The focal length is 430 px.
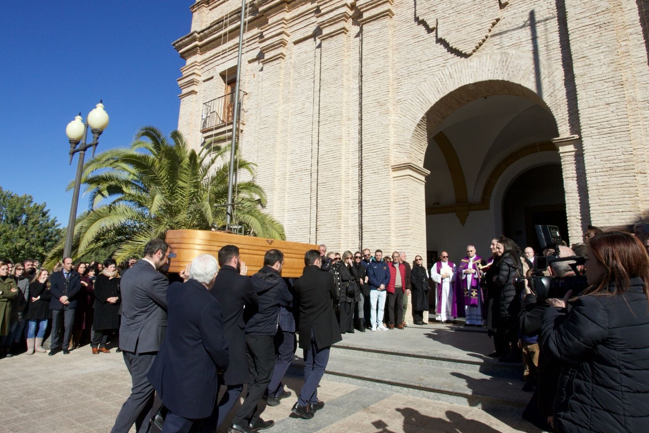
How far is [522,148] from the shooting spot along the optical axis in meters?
15.6

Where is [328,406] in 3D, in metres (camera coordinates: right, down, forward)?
(0.04, 2.14, 4.98)

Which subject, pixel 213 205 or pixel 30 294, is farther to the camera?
pixel 213 205

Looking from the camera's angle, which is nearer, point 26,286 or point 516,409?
point 516,409

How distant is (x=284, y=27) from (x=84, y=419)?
12.8 m

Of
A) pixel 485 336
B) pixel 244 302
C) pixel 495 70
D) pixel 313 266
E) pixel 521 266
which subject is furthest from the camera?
pixel 495 70

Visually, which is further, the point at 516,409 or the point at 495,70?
the point at 495,70

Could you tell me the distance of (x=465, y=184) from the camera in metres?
16.4

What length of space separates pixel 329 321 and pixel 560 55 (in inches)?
315

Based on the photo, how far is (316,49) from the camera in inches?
521

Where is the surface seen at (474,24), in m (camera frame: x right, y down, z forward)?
(3.65, -4.65, 10.08)

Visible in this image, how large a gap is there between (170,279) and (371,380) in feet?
12.7

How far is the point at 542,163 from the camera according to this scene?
15546 millimetres

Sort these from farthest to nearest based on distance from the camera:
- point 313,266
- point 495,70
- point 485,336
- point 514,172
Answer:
1. point 514,172
2. point 495,70
3. point 485,336
4. point 313,266

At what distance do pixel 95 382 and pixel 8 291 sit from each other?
3.35 metres

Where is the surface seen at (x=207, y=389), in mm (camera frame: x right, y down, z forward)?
(-816, 1204, 3088)

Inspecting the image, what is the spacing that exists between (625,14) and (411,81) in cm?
473

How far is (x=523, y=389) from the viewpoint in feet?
16.2

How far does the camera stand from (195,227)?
35.3ft

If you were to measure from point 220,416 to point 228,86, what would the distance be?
14.5 metres

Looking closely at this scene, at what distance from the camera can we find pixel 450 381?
5477 millimetres

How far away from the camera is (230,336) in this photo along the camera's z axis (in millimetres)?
3957

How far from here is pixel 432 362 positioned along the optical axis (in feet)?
21.1
